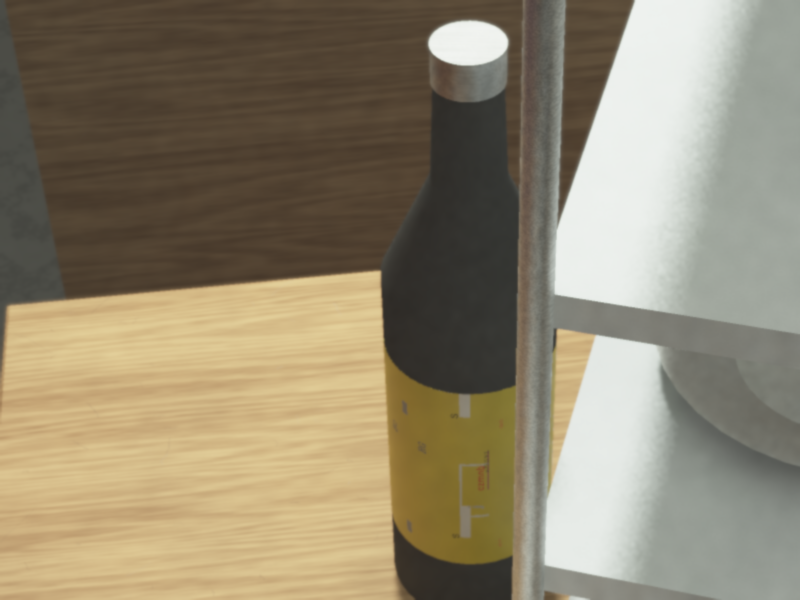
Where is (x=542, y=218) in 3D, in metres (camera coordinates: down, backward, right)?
(-0.026, -0.567, 0.045)

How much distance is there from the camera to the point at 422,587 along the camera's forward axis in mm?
857

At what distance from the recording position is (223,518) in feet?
2.99

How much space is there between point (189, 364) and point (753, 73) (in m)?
0.42

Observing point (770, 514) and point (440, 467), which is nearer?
point (770, 514)

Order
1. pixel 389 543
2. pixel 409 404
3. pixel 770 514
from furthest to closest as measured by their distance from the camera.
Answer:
pixel 389 543 > pixel 409 404 > pixel 770 514

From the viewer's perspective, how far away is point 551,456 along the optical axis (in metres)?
0.83

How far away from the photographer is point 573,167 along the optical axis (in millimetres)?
1367

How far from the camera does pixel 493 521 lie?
0.81m

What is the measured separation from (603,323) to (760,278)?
0.178 ft

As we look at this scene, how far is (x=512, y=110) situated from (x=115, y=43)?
0.960 ft

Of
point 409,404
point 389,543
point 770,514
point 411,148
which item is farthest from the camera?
point 411,148

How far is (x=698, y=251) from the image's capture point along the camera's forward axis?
23.93 inches

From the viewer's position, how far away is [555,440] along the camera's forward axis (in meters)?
0.94

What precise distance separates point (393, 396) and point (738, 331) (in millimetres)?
238

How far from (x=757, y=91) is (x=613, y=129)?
60 mm

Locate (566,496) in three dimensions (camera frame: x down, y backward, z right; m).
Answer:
(0.078, -0.711, 0.066)

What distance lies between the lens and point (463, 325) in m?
0.73

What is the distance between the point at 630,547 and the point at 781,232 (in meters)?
0.15

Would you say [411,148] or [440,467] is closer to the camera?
[440,467]

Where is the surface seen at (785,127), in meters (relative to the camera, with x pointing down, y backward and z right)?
(-0.063, -0.659, 0.141)

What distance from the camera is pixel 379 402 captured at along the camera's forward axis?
97.0 cm
